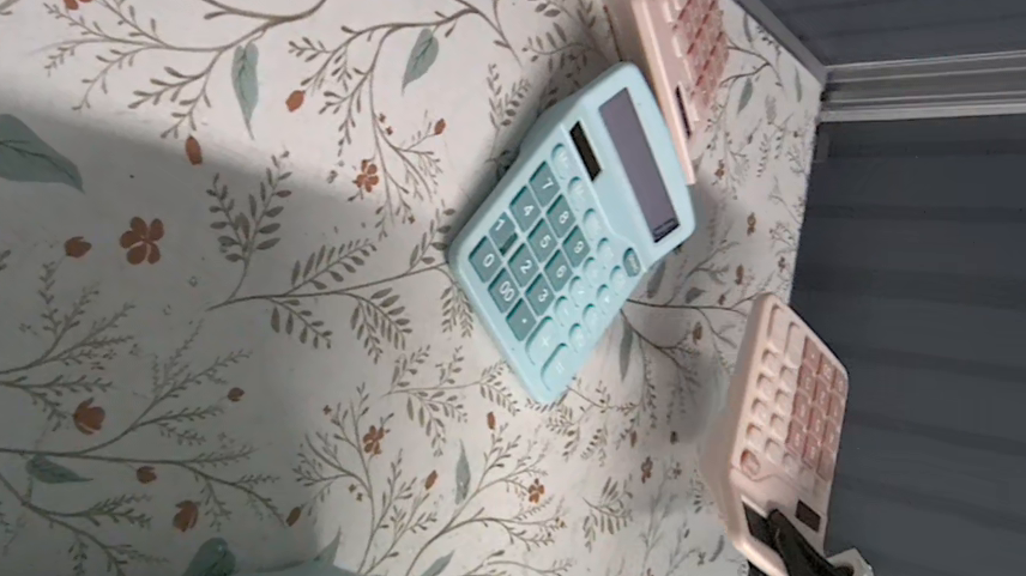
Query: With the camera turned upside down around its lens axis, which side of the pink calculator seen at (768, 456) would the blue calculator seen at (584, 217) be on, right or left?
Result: Right.
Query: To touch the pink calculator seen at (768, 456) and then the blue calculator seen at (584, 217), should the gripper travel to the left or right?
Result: Left.
